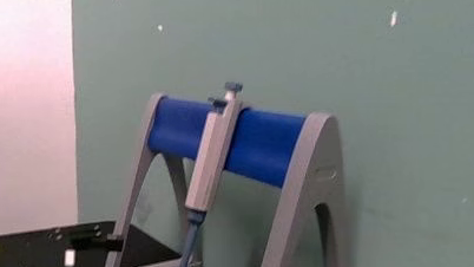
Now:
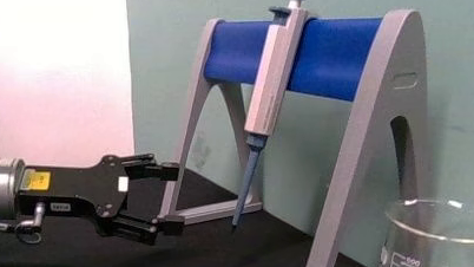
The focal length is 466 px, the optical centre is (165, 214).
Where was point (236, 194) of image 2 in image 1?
[177, 253]
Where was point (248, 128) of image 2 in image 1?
[189, 202]
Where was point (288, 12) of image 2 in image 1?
[225, 103]
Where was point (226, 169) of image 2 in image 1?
[168, 227]
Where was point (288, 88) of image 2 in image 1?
[225, 168]
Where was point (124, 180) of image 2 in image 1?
[71, 253]
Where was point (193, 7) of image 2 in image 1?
[138, 76]
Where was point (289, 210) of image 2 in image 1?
out of view
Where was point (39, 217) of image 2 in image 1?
out of view
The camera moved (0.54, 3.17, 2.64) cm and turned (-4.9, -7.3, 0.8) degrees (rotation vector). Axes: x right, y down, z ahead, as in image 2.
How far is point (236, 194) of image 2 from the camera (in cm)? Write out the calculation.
Match in image 1: (177, 253)
Lens distortion: small
With the camera's turn undone = (177, 253) rotated by (4.9, 7.3, -0.8) degrees = (237, 213)
Disparity in y = 213 - 194 = 19 px
Pixels from centre = 213 - 214 = -1 px
Depth = (focal length * move down - pixels from centre * move ahead) / disparity = (466 * 3.17 - (-1) * 2.64) / 19 = (1477.22 - (-2.64)) / 19 = 1479.86 / 19 = 77.9 cm
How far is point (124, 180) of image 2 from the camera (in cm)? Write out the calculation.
Match in image 1: (71, 253)
Lens distortion: small
With the camera's turn undone = (71, 253) rotated by (4.9, 7.3, -0.8) degrees = (132, 214)
Disparity in y = 214 - 180 = 34 px
Pixels from centre = 214 - 214 = 0 px
Depth = (focal length * move down - pixels from centre * move ahead) / disparity = (466 * 3.17 - 0 * 2.64) / 34 = (1477.22 - 0) / 34 = 1477.22 / 34 = 43.4 cm
